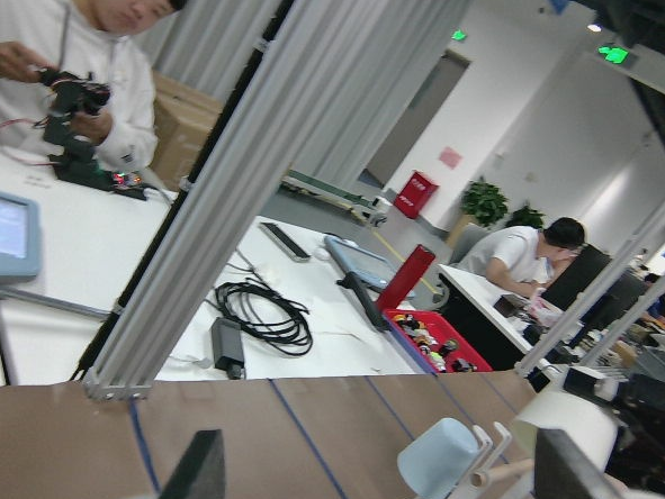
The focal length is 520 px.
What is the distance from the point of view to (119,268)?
791mm

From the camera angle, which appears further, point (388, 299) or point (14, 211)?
point (388, 299)

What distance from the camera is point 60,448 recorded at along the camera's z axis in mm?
447

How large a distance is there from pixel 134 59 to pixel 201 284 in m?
0.80

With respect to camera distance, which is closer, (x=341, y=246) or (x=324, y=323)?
(x=324, y=323)

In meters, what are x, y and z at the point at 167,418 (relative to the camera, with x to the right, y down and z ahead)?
(-0.168, 0.173, 0.535)

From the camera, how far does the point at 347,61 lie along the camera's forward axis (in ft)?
1.41

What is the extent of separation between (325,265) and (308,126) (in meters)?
0.74

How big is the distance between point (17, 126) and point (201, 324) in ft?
1.74

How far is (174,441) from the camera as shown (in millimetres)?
519

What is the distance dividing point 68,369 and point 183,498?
1.816 ft

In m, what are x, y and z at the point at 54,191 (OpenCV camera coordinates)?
(-0.451, -0.094, 0.858)

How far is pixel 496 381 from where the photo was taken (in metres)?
1.07

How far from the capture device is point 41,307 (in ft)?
2.09

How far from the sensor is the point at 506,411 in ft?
3.26

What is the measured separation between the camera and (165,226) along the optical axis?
0.48m

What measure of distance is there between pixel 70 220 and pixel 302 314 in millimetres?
422

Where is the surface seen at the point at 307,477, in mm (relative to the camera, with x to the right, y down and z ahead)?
(-28, 255, 582)

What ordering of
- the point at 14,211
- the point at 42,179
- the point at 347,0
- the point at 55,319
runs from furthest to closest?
the point at 42,179 → the point at 14,211 → the point at 55,319 → the point at 347,0

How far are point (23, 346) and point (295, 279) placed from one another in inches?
21.68

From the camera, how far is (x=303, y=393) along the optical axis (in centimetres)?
68.5

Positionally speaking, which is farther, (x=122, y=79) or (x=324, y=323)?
(x=122, y=79)

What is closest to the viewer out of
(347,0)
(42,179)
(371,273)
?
(347,0)
